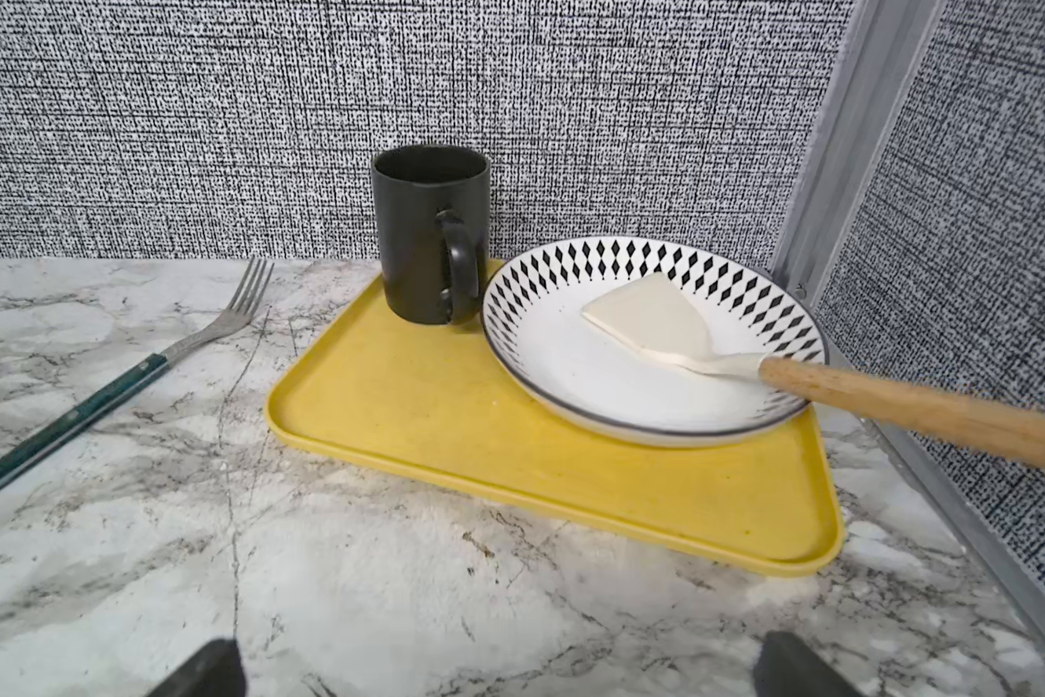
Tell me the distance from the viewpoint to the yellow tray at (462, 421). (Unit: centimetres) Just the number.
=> 31.2
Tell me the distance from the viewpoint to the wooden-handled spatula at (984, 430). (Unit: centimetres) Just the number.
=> 19.6
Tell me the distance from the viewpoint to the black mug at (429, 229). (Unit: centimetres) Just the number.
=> 33.9
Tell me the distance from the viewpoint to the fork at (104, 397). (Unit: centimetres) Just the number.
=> 31.5
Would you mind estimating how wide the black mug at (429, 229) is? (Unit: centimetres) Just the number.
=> 7.6
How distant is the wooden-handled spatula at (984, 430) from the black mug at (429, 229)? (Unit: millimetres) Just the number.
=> 286
